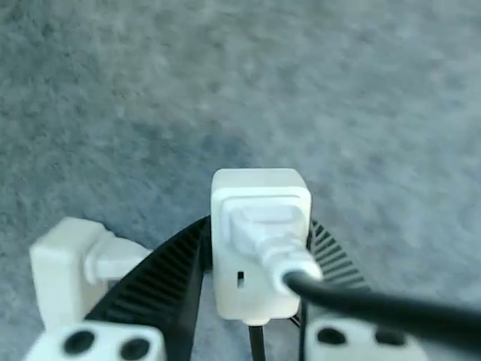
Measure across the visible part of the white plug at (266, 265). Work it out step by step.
Real size ≈ 5.4 cm
Endpoints: (263, 169), (268, 321)
Size in the image = √((268 - 263)² + (321 - 169)²) = 152 px
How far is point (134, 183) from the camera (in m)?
0.162
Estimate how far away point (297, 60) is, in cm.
13.5
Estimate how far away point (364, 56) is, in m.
0.131
